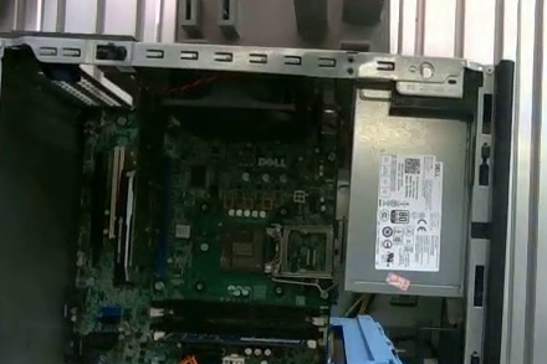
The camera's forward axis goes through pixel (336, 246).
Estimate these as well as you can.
Give the position of the white sticker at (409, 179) in the camera frame (x right, y up, z backward), in cm.
4.9, 4.5, -32.8
